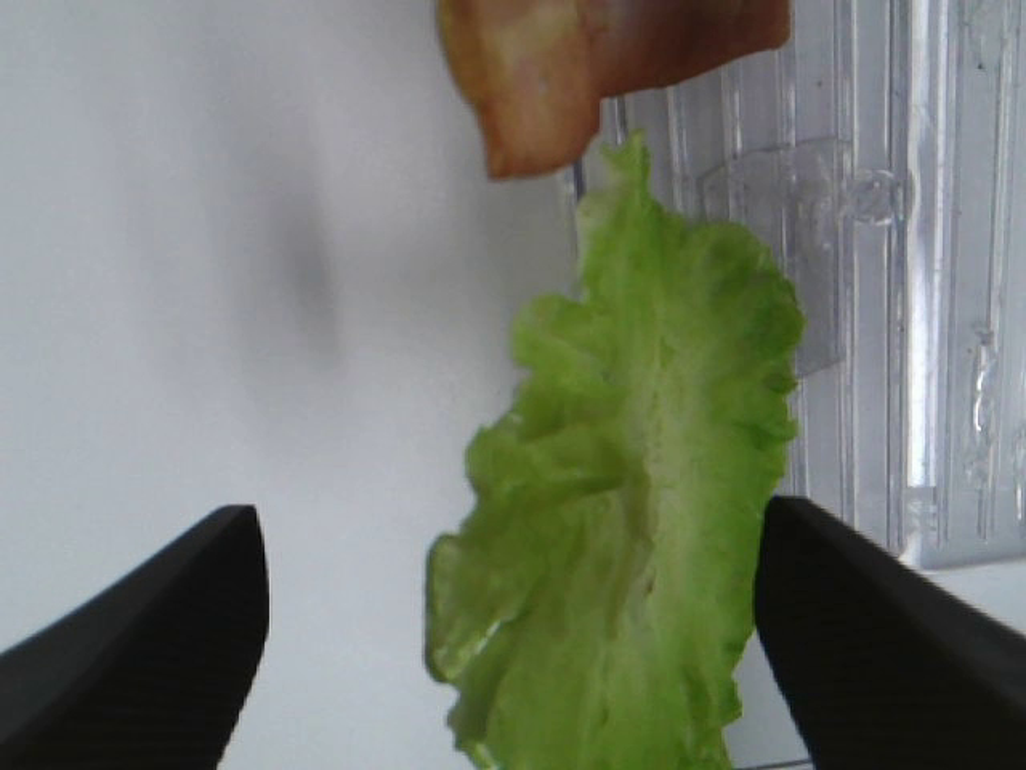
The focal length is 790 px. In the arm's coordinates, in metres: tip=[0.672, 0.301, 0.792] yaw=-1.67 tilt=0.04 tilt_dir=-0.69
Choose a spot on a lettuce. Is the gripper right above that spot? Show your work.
Lettuce: at (589, 594)
Where the gripper would land: (509, 557)
Gap right in the picture ~ 0.011 m
Gap up in the picture ~ -0.003 m
Picture right, in the arm's axes = (cos(yaw), sin(yaw)) = (cos(-1.67), sin(-1.67)) = (-0.099, -0.995)
Picture up, in the arm's axes = (-sin(yaw), cos(yaw)) = (0.995, -0.099)
Move = gap right * picture right + gap up * picture up = 0.011 * (-0.099, -0.995) + (-0.003) * (0.995, -0.099) = (-0.004, -0.011) m
New position = tip + move = (0.672, 0.301) + (-0.004, -0.011) = (0.668, 0.290) m
Distance to move = sqrt((-0.004)**2 + (-0.011)**2) = 0.012 m
Lined up (within 0.02 m)? 0.012 < 0.02, so yes
